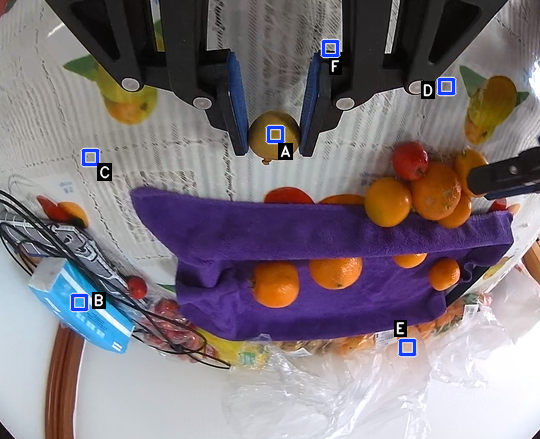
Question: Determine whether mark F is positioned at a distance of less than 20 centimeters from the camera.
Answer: yes

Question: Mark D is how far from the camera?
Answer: I'd say 10.0 centimeters.

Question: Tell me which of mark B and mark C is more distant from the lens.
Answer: mark B

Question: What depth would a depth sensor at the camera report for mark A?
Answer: Depth: 10.3 centimeters.

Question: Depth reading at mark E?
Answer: It's 32.3 centimeters away.

